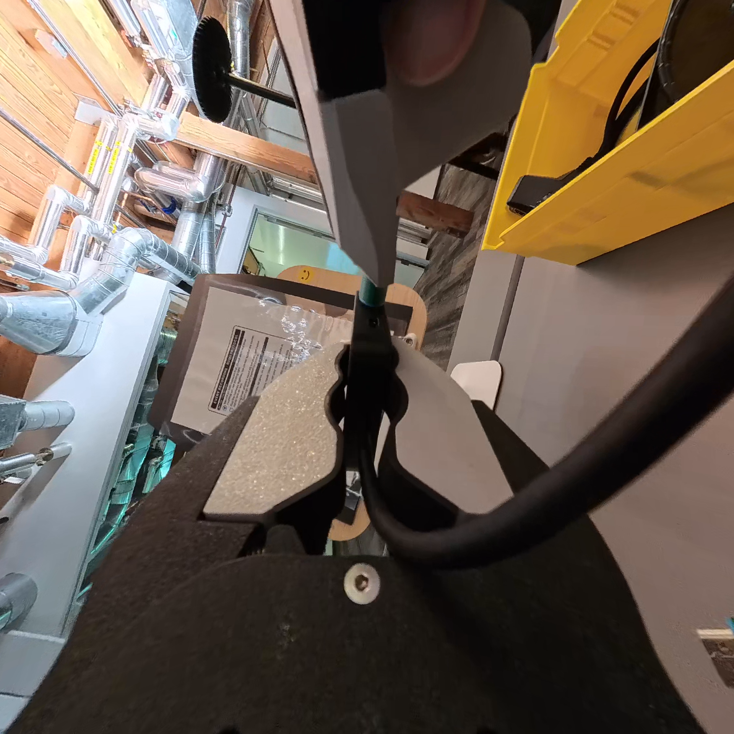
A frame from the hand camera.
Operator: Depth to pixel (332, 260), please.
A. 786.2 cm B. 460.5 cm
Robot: B
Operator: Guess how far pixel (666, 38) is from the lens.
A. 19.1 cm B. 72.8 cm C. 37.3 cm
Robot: A
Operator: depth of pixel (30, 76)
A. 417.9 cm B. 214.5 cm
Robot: B
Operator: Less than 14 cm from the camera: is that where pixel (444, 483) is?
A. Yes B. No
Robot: A
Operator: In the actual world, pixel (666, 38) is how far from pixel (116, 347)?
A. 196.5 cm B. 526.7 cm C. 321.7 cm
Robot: C
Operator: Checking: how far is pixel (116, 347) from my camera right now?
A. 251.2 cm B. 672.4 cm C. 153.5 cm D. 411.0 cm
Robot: A
